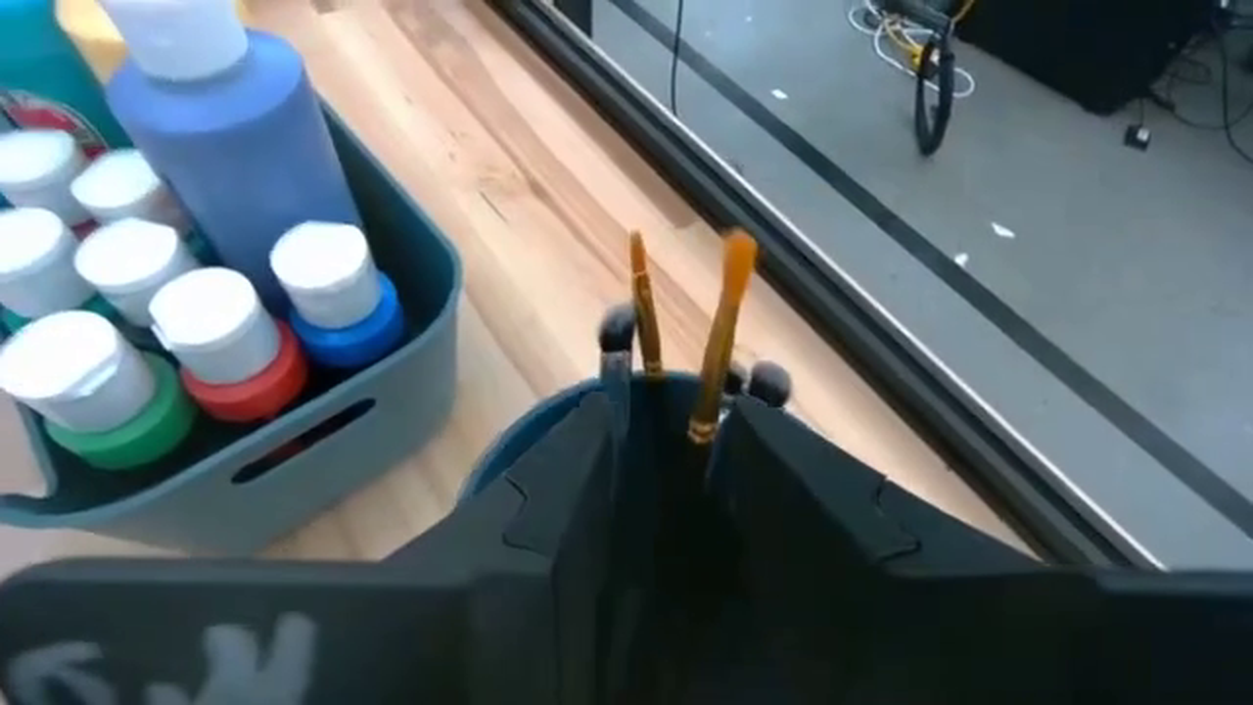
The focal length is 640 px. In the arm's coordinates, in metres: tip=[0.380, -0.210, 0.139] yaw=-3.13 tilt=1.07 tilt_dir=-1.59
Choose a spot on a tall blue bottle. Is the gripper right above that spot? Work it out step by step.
Tall blue bottle: at (210, 96)
Spot straight below the gripper: (664, 544)
Offset right in the image ~ -0.119 m
Offset up in the image ~ 0.101 m
Image right, in the arm's axes = (cos(yaw), sin(yaw)) = (cos(-3.13), sin(-3.13)) = (-1.000, -0.012)
Image up, in the arm's axes = (-sin(yaw), cos(yaw)) = (0.012, -1.000)
Move = offset right * image right + offset up * image up = -0.119 * (-1.000, -0.012) + 0.101 * (0.012, -1.000) = (0.120, -0.100) m
New position = tip + move = (0.380, -0.210) + (0.120, -0.100) = (0.500, -0.310) m
Length of the move = sqrt(0.120**2 + (-0.100)**2) = 0.156 m
Lined up (within 0.02 m)? 0.156 >= 0.02, so no
